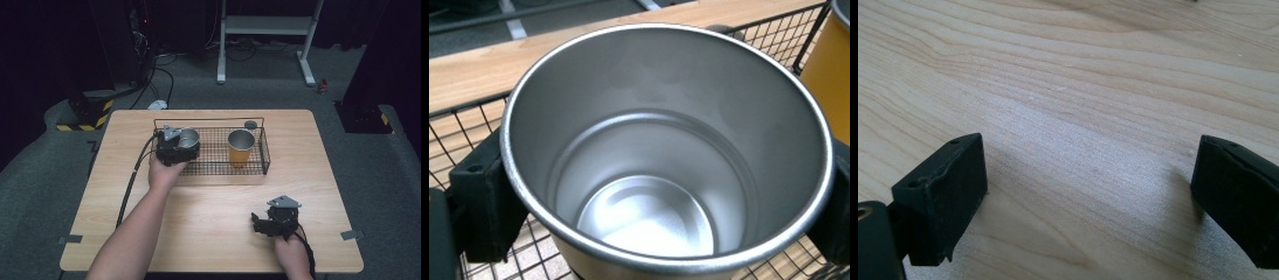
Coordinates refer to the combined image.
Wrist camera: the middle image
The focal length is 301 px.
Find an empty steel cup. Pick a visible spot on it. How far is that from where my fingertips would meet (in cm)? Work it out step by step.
Where the fingertips would meet: pixel (648, 134), depth ≈ 11.4 cm
Empty steel cup: pixel (661, 162), depth ≈ 11.8 cm
Forward = object depth - fingertip depth = 11.8 - 11.4 = 0.4 cm
Right of the fingertips ≈ 0.6 cm
Down from the fingertips ≈ 1.1 cm
Straight-line distance = √(forward² + right² + down²) = √(0.4² + 0.6² + 1.1²) = 1.3 cm
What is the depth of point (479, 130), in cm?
23.7
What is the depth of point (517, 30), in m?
1.43
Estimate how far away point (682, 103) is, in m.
0.10
